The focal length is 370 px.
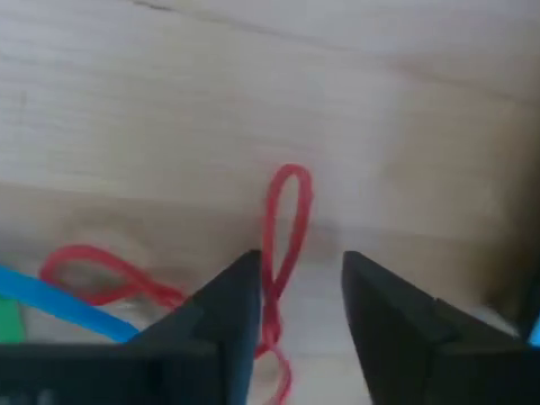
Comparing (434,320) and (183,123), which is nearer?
(434,320)

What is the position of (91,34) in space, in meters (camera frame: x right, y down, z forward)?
(-0.037, -0.035, 0.075)

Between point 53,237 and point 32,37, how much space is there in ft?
0.145

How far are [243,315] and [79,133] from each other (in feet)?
0.178

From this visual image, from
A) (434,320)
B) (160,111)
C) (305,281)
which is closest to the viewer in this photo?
(434,320)

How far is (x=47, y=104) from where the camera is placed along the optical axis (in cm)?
7.7

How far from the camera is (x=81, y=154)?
82 mm

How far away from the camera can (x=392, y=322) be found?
0.069 m

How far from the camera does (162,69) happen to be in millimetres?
80

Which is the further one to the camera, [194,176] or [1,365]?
[194,176]

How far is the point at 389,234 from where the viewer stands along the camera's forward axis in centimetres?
10.9

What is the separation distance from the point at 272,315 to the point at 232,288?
3.8cm

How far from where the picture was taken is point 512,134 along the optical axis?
107mm

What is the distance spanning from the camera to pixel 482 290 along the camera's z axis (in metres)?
0.126

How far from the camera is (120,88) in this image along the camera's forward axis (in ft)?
0.260

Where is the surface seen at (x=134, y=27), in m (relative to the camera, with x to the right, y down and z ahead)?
(-0.028, -0.037, 0.076)

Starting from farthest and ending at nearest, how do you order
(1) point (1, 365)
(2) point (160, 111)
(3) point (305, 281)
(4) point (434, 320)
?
(3) point (305, 281) → (2) point (160, 111) → (4) point (434, 320) → (1) point (1, 365)

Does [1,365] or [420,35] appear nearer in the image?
[1,365]

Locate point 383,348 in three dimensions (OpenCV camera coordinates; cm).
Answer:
(2.3, 3.0, 7.4)

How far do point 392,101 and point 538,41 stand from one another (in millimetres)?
45

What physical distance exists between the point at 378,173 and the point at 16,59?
0.089 m

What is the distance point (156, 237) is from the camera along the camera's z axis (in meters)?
0.093

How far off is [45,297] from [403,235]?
98 millimetres
